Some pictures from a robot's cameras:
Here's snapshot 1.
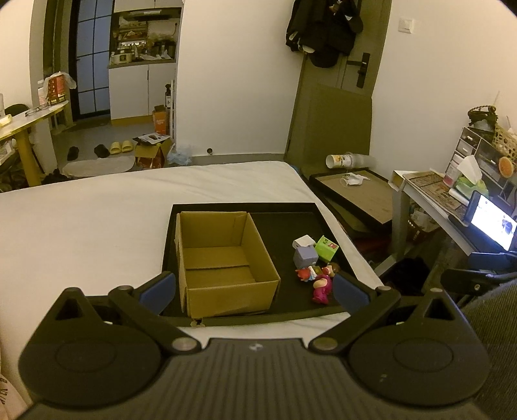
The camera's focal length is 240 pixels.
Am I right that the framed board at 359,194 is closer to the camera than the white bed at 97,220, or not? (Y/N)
N

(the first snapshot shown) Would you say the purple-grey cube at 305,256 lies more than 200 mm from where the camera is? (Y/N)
Y

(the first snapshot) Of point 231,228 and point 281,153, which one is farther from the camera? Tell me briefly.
My answer is point 281,153.

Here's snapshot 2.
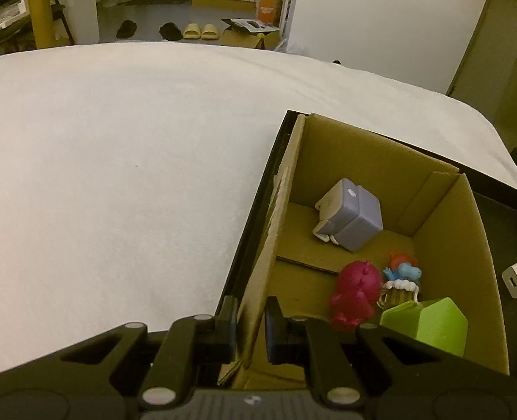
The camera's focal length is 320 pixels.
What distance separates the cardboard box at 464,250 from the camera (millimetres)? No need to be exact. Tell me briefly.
It's about 210 mm away.

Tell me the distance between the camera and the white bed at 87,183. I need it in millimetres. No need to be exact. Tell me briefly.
It's roughly 297 mm from the lens.

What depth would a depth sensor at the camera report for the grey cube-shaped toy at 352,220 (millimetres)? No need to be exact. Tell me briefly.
Looks like 248 mm.

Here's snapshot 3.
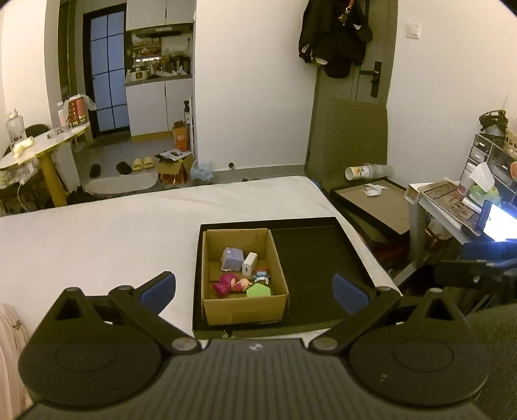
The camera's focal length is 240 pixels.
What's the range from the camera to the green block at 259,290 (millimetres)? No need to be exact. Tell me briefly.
451 mm or so.

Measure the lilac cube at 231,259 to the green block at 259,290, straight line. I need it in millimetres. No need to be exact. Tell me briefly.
It comes to 118 mm.

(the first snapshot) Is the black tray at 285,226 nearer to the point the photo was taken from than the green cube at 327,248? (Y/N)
N

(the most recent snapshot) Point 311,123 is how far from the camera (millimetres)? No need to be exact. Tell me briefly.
1853 mm.

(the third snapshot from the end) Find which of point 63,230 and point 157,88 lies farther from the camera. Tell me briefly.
That would be point 157,88.

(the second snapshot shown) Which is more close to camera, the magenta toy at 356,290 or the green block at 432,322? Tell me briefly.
The green block is closer.

